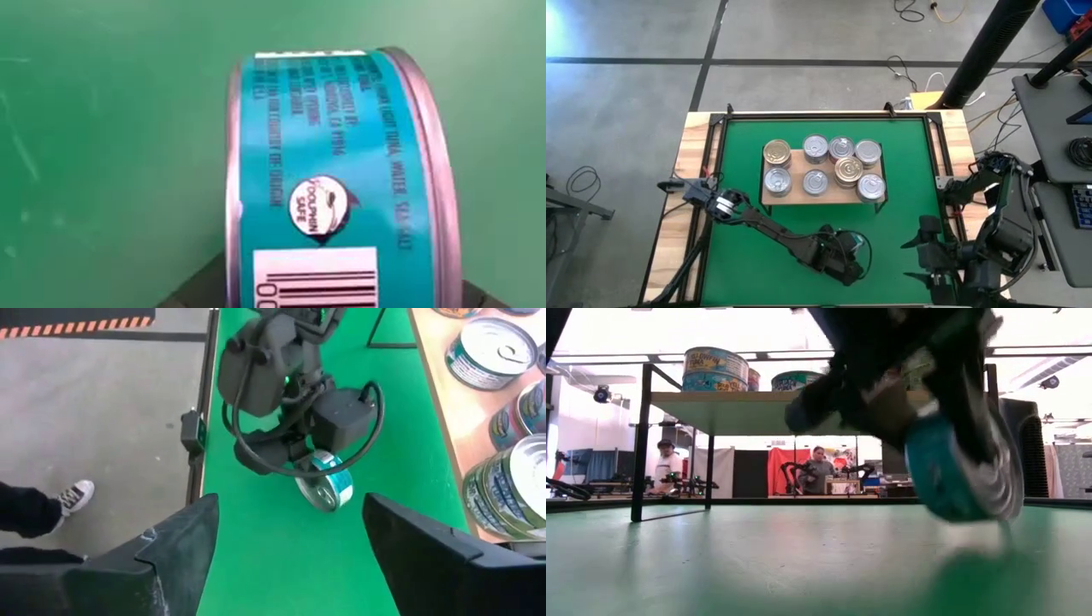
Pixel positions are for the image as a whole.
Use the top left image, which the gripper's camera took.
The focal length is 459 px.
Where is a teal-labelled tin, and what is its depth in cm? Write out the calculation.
Position in the image: (333, 243)
Endpoints: (226, 241), (459, 236)
Size in the image = sqrt((459 - 226)^2 + (241 - 236)^2) = 233 px
Physical size ≈ 3.3 cm
Distance from the camera = focal length * physical size / size in the image = 459 * 3.3 / 233 = 6.5 cm
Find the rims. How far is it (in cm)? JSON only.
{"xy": [447, 270], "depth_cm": 6.3}
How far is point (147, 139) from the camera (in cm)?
15.2
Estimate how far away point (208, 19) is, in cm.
17.0
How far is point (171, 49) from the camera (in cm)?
16.3
